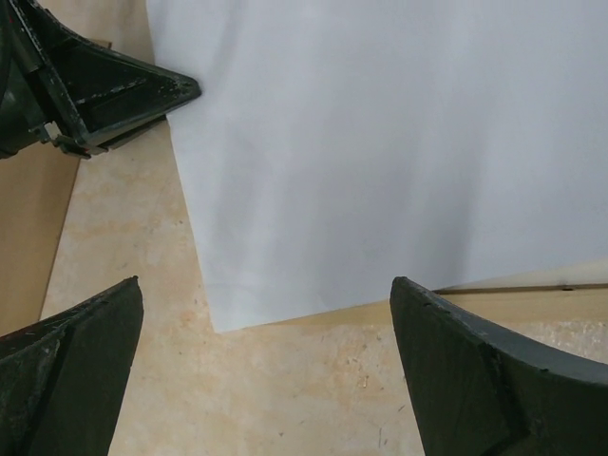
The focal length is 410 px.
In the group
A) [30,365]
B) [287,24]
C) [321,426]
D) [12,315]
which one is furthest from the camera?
[12,315]

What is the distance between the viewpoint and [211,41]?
0.30 meters

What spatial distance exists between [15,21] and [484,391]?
0.974 ft

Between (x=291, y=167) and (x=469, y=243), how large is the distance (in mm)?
121

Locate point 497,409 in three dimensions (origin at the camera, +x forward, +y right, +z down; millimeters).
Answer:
(82, 38, 35)

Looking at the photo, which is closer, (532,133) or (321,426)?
(532,133)

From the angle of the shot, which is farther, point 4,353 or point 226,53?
point 226,53

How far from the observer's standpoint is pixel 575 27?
0.23 metres

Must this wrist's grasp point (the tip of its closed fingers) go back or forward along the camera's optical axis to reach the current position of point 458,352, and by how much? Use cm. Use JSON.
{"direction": "back", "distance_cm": 5.0}

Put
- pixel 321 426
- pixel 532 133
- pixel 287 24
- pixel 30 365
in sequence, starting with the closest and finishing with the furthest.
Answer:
pixel 30 365 < pixel 532 133 < pixel 321 426 < pixel 287 24

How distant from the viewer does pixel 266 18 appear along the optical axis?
29.2cm

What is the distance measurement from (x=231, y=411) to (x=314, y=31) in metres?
0.27

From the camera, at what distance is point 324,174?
0.27 metres

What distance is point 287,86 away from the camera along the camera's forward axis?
0.28 m

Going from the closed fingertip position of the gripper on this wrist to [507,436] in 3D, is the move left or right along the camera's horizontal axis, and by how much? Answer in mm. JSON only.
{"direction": "right", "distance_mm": 52}

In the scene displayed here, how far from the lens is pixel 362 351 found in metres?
0.26

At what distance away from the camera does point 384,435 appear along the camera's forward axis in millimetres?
250

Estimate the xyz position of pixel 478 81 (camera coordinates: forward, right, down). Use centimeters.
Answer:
(24.3, 10.0, -8.5)

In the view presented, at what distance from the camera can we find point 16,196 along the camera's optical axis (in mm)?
368

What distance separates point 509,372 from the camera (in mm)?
78

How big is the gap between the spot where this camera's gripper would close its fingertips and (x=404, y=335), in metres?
0.05

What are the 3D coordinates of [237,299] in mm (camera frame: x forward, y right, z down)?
(287, -48, 50)

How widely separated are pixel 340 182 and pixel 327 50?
9.0 centimetres

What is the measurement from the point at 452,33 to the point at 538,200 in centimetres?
11.0

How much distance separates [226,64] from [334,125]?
0.10m

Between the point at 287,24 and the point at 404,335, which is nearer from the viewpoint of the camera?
the point at 404,335

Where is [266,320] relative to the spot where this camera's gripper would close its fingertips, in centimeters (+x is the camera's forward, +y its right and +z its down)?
(13.1, -1.2, 4.2)
